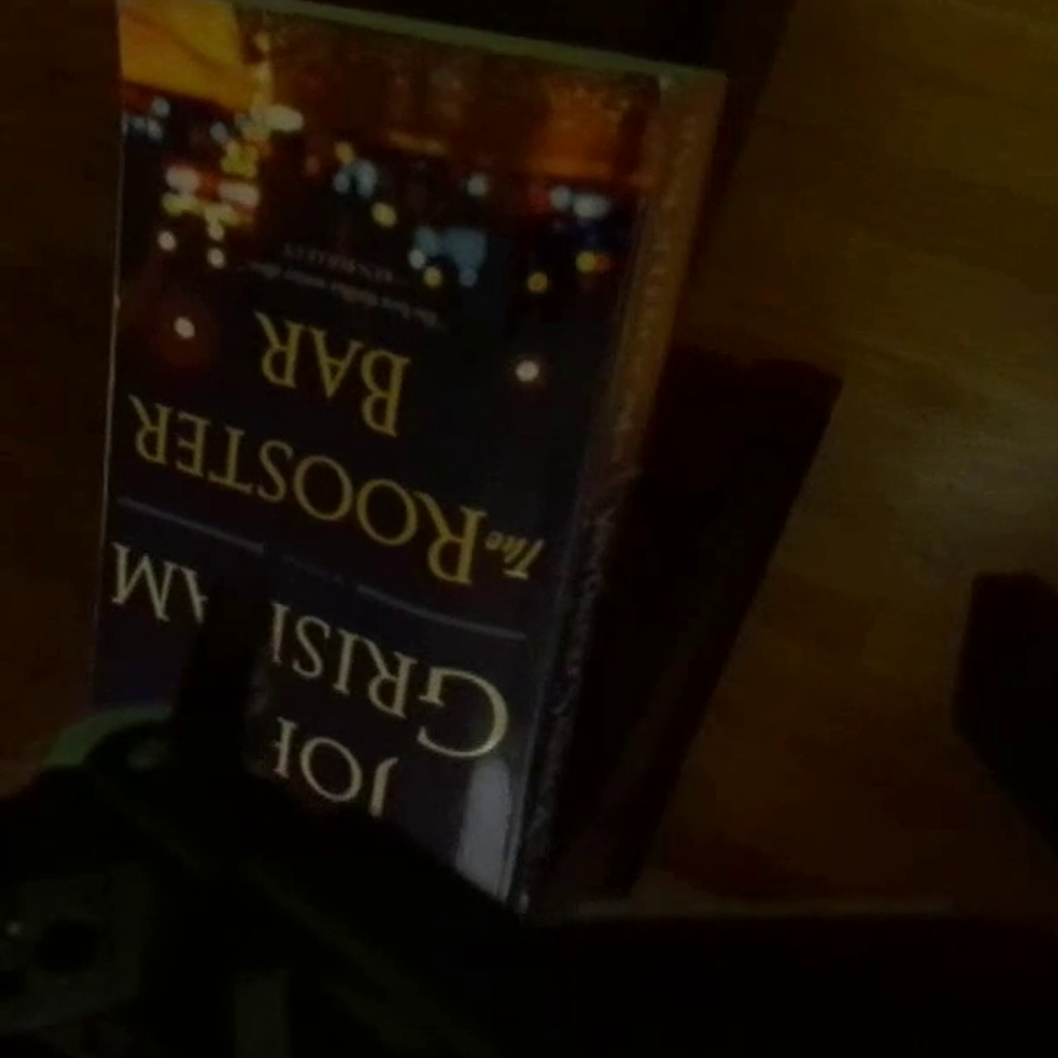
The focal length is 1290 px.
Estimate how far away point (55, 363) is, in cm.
31.2
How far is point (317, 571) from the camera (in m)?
0.260
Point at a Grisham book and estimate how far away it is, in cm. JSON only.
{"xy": [414, 182], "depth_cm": 22.6}
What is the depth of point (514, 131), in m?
0.214
